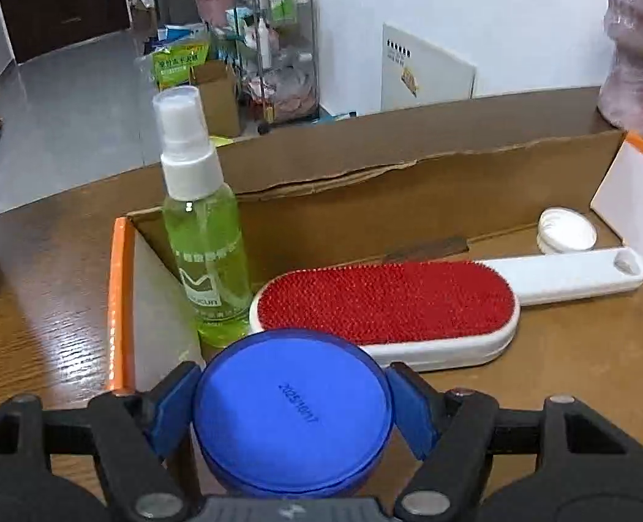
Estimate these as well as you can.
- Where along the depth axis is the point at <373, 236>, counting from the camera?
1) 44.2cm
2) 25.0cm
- 2
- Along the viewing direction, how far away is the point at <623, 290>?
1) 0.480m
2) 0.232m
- 2
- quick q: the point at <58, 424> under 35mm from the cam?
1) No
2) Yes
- 1
